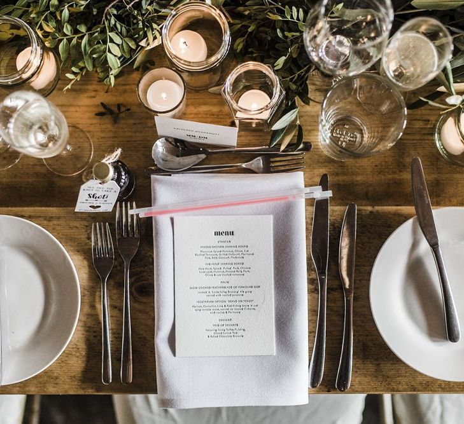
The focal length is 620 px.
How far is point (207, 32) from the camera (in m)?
0.687
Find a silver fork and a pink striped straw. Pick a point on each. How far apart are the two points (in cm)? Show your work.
Silver fork: pixel (127, 255), depth ≈ 68.5 cm
Pink striped straw: pixel (232, 201), depth ≈ 68.6 cm
Gap in the image plane ≈ 13.0 cm
Depth gap = 68.6 − 68.5 = 0.1 cm
Distance = √(gap in the image plane² + depth gap²) = √(13.0² + 0.1²) = 13.0 cm
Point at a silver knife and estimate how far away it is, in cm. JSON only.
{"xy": [322, 280], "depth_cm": 68.0}
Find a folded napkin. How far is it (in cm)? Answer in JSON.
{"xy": [287, 296], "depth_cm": 67.4}
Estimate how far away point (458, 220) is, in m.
0.674
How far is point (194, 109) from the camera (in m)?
0.721
